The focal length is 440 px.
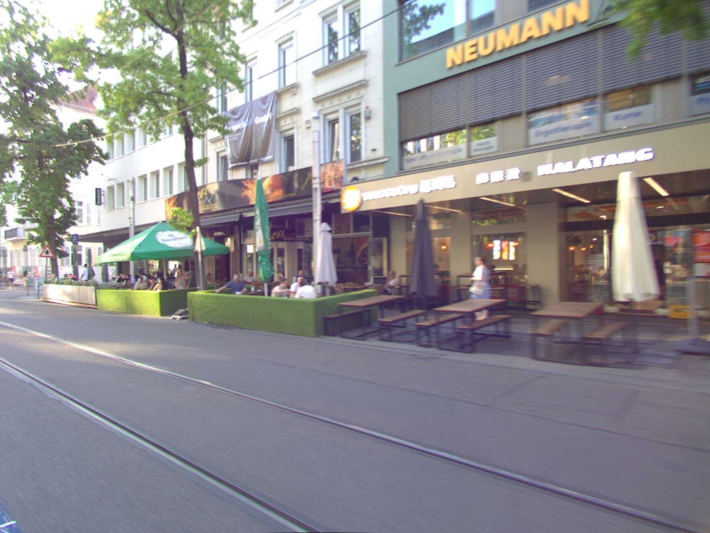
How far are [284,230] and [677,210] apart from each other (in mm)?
14633

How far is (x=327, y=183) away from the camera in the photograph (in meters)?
13.8

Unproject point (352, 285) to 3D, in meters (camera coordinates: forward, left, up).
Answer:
(15.31, 0.12, -0.64)

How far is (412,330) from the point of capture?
1025 centimetres

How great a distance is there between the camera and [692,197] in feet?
40.4

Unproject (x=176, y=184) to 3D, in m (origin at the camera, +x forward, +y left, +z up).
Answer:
(23.81, 9.88, 4.42)

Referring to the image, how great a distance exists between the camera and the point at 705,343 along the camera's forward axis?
7316 millimetres

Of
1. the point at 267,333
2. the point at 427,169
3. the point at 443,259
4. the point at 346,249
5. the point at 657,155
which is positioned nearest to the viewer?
the point at 657,155

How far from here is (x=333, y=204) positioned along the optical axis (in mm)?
14030

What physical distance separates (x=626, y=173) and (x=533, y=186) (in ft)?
8.58

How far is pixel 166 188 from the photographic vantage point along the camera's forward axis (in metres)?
25.0

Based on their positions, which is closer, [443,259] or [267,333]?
[267,333]

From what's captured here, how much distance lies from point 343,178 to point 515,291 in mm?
5828

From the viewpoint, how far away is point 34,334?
10.5 metres

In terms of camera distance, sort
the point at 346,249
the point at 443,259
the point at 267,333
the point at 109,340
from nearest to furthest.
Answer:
the point at 109,340 < the point at 267,333 < the point at 443,259 < the point at 346,249

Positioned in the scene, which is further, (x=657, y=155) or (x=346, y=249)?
(x=346, y=249)

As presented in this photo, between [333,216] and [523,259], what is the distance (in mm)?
7422

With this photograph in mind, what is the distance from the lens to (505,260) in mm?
20080

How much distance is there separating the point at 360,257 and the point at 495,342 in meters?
14.3

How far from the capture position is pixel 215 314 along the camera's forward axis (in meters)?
12.3

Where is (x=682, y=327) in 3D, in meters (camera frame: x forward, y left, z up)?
(9.39, -6.54, -1.18)

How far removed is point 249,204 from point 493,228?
8.57 metres

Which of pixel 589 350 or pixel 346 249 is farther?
pixel 346 249
